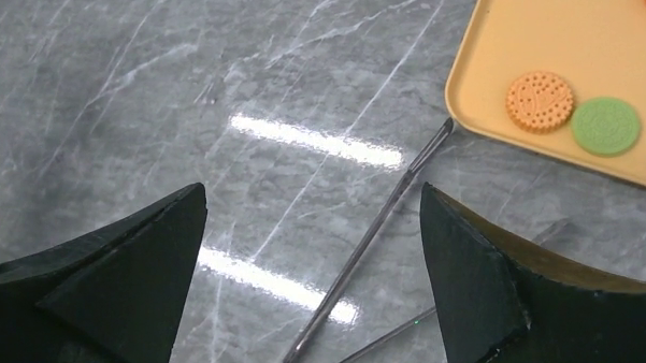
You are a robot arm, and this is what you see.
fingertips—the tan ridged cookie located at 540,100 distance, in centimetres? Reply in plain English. The tan ridged cookie located at 540,100 is located 25.2 cm from the end effector's fingertips.
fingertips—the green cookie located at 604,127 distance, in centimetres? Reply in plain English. The green cookie located at 604,127 is located 26.8 cm from the end effector's fingertips.
